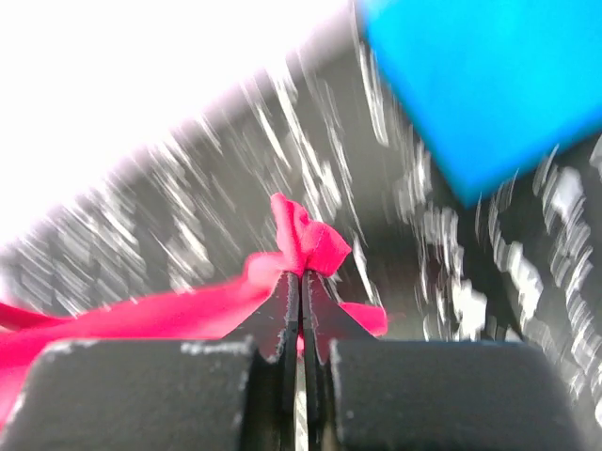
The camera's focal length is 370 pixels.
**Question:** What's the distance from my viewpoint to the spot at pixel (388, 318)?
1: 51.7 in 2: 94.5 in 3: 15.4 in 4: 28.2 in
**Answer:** 3: 15.4 in

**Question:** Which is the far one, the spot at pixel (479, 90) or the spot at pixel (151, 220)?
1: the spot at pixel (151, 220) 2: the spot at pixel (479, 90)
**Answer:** 1: the spot at pixel (151, 220)

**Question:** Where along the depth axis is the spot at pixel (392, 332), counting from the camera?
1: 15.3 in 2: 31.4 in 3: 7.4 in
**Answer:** 1: 15.3 in

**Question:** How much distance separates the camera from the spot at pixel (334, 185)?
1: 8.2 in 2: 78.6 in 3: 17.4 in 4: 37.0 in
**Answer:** 3: 17.4 in

